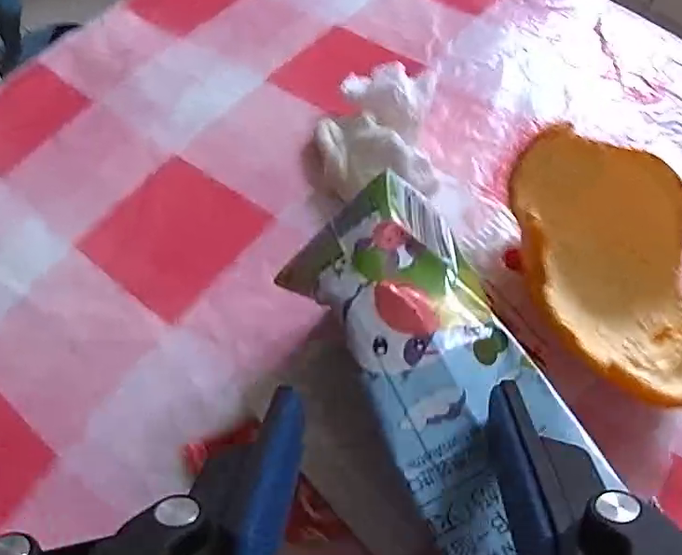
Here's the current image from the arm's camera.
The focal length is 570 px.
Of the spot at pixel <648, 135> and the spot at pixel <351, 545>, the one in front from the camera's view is the spot at pixel <351, 545>.
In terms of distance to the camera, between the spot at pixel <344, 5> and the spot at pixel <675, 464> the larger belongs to the spot at pixel <344, 5>.
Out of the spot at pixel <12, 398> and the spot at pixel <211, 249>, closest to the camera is the spot at pixel <12, 398>.
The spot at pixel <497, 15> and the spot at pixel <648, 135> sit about 10.8cm from each other.
